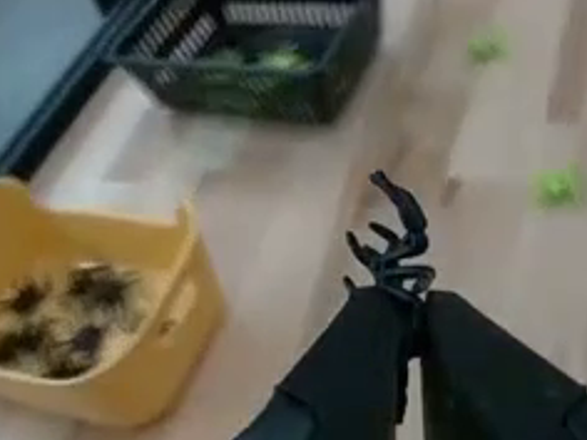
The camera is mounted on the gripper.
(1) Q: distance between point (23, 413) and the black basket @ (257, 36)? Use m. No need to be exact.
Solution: 0.29
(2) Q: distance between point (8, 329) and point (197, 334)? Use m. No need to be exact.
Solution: 0.12
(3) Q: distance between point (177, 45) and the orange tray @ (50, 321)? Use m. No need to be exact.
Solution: 0.21
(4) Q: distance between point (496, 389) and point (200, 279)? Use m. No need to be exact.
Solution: 0.30
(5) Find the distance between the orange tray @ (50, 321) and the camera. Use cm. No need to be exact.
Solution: 43
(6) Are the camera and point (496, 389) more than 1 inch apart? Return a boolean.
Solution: True
